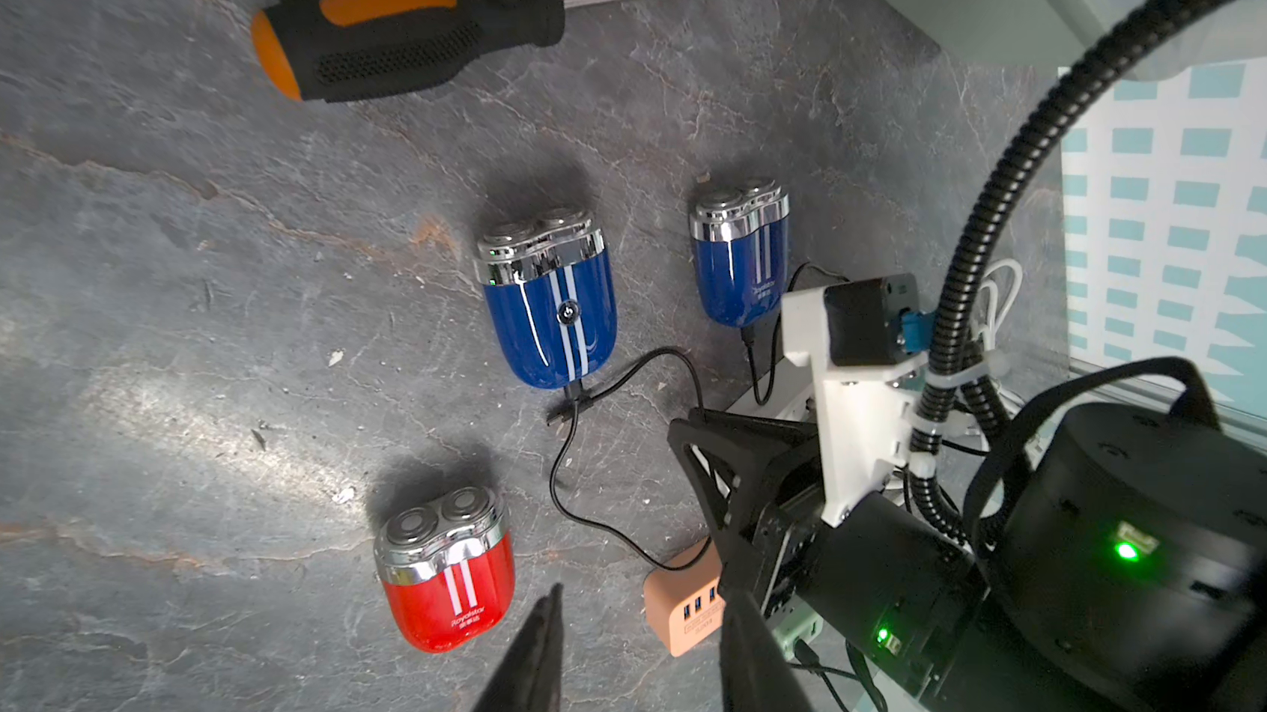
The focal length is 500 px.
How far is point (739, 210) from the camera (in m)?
0.246
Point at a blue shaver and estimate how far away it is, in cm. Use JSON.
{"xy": [550, 309], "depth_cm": 20.4}
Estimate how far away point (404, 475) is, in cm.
22.7
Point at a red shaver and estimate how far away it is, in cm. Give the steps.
Location: (447, 573)
Edges: (426, 502), (475, 637)
Size in pixels = sqrt((475 - 426)**2 + (637 - 502)**2) = 144 px
Physical size ~ 6.6 cm
Depth = focal length * physical size / size in pixels = 500 * 6.6 / 144 = 22.9 cm
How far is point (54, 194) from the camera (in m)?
0.143
